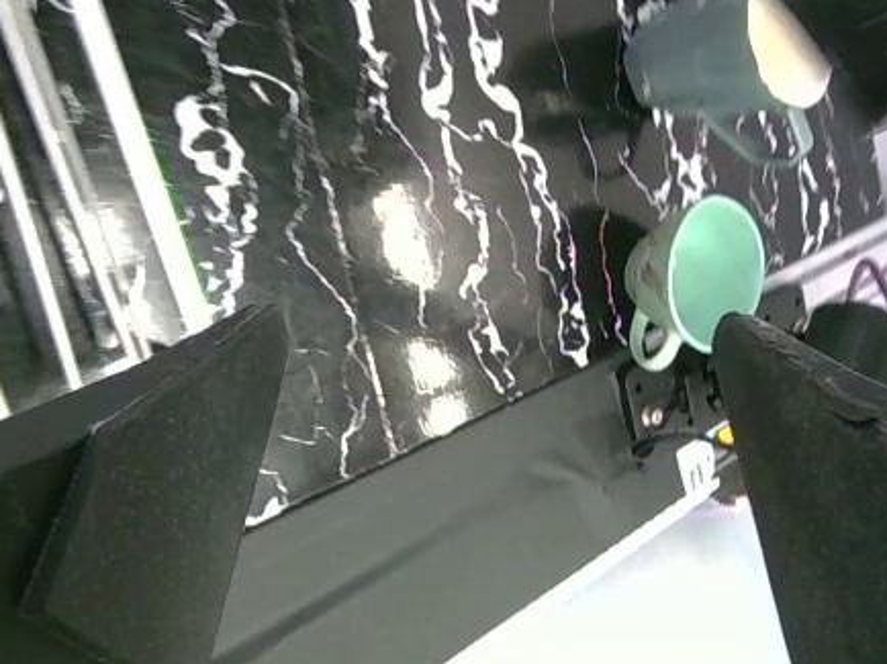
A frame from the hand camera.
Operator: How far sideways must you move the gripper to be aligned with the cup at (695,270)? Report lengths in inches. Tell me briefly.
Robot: Estimate: 5.0 in right.
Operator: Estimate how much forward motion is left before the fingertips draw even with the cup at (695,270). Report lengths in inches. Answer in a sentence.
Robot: It's 9.8 in.
